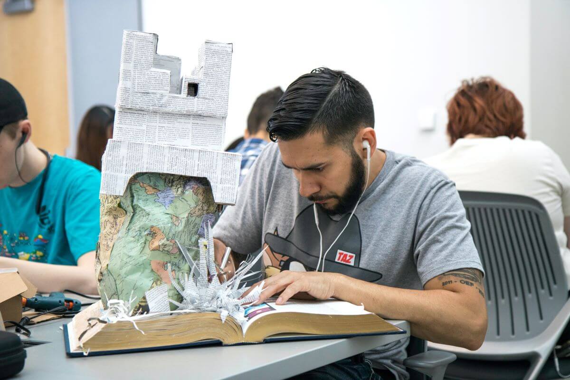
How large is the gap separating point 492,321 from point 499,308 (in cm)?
4

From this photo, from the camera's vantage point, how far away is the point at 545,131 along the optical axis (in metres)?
2.77

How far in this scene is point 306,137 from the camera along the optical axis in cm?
122

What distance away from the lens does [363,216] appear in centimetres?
133

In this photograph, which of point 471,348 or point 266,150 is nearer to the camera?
point 471,348

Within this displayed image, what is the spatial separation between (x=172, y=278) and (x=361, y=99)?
64 centimetres

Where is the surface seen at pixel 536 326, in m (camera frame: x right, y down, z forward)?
(0.72, 0.39, 1.60)

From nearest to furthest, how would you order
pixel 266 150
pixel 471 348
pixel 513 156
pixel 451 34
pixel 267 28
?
pixel 471 348 → pixel 266 150 → pixel 513 156 → pixel 451 34 → pixel 267 28

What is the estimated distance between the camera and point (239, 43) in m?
3.76

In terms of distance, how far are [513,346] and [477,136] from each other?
0.96 meters

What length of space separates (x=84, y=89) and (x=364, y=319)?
146 inches

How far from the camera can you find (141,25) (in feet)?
13.3

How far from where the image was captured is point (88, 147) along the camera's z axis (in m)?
2.79

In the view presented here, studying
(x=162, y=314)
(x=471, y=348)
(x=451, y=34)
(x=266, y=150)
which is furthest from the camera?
(x=451, y=34)

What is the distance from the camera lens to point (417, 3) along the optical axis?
3.03m

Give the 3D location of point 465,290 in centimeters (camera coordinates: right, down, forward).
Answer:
(36, 20, 112)

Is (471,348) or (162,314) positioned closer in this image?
(162,314)

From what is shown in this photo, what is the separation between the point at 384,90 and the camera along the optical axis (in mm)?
3150

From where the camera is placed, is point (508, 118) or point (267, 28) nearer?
point (508, 118)

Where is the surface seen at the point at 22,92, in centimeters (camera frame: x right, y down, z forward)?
(-194, -72, 416)

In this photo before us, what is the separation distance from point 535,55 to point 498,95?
0.63m

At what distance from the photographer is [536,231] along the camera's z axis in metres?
1.57

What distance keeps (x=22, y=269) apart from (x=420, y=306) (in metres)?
0.88
